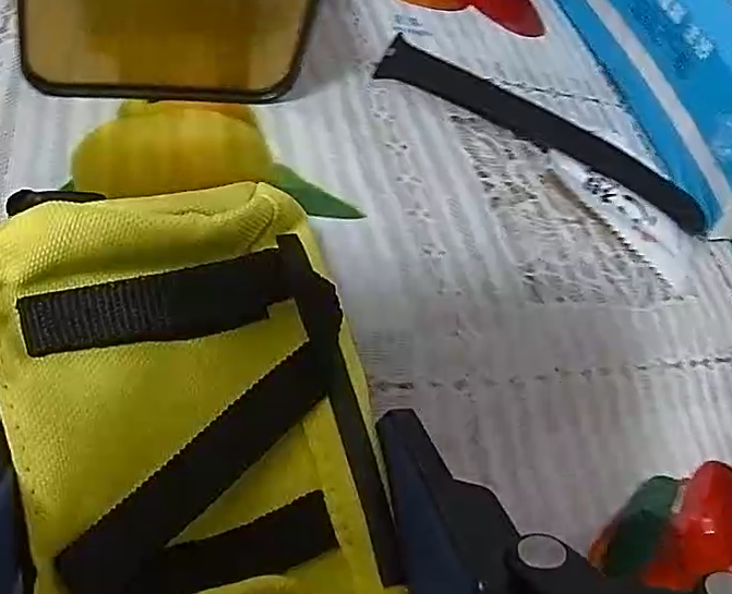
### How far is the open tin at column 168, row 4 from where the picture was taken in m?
0.155 m

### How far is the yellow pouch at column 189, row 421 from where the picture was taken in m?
0.107 m

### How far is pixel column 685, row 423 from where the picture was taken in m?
0.183 m

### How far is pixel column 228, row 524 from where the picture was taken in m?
0.102 m

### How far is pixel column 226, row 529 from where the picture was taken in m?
0.102 m

